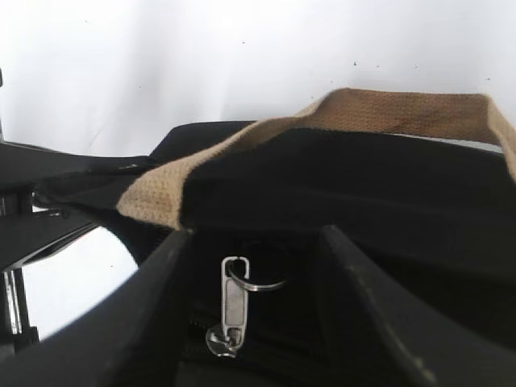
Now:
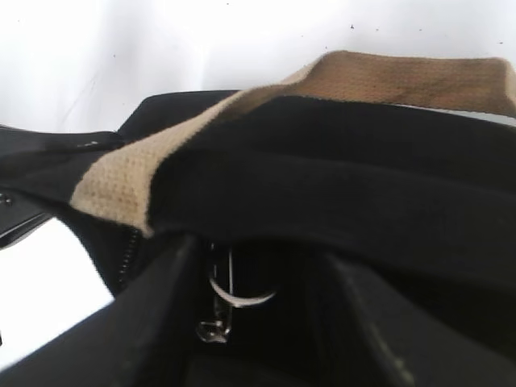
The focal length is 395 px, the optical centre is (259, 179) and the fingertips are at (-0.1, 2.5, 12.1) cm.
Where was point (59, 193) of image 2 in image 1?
[105, 202]
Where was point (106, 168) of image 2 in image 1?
[148, 180]
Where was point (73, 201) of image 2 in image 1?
[119, 205]
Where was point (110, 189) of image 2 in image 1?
[149, 195]
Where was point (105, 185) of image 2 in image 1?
[146, 192]
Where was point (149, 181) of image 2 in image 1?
[182, 184]
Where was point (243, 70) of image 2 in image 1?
[257, 101]
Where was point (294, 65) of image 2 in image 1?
[303, 97]
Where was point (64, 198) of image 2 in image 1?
[111, 205]
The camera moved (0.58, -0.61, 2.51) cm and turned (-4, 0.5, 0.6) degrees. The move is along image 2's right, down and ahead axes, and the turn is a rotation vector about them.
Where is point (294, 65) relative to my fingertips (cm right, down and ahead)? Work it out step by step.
Match in image 1: (303, 97)
Lens distortion: small
Without the rotation = (303, 97) rotated by (4, -0.5, -0.6) degrees = (299, 67)
Disparity in x = 299 - 294 = 5 px, too small to triangulate
Depth by eye: about 27.0 cm
Right of the camera = (x - centre x) * depth / focal length = (294 - 259) * 27.0 / 395 = 2.4 cm
Down from the camera = (y - centre y) * depth / focal length = (65 - 179) * 27.0 / 395 = -7.8 cm
From the fingertips = (right, down, depth) - fingertips = (2.4, -7.8, 27.0) - (-0.1, 2.5, 12.1) = (2.5, -10.3, 14.9) cm
Between the fingers? no
